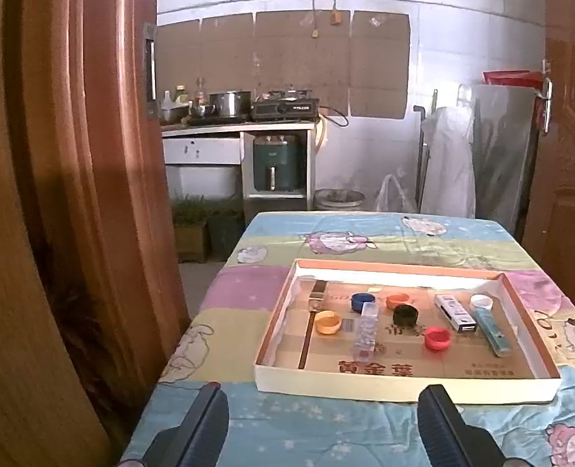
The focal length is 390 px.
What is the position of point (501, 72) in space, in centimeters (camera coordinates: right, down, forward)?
(102.6, -84.7, 161.2)

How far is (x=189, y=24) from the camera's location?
2.139 metres

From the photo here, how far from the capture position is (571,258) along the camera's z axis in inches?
33.78

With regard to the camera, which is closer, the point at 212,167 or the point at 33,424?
the point at 33,424

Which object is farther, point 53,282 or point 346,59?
point 346,59

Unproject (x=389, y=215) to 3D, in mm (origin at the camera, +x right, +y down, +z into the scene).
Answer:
(215, -40, 804)

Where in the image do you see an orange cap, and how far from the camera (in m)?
(327, 321), 0.428 m

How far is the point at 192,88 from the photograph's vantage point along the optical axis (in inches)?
89.45

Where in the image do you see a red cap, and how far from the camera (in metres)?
(437, 337), 0.398 metres

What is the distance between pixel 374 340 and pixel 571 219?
0.863 metres

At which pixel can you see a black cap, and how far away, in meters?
(405, 316), 0.432 meters

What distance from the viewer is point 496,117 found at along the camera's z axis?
65.91 inches

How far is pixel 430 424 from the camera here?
3.74 inches

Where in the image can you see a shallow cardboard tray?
[408,392]

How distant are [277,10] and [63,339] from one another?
2288mm

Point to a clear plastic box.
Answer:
(367, 333)

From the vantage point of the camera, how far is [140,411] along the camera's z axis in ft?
1.111

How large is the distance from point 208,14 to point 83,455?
243.8 cm

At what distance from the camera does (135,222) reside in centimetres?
35.5

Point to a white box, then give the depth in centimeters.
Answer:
(456, 311), 43.0 centimeters

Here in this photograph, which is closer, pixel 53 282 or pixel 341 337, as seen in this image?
pixel 53 282

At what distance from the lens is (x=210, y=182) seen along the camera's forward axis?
2194 millimetres

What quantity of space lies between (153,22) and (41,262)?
26.2 centimetres
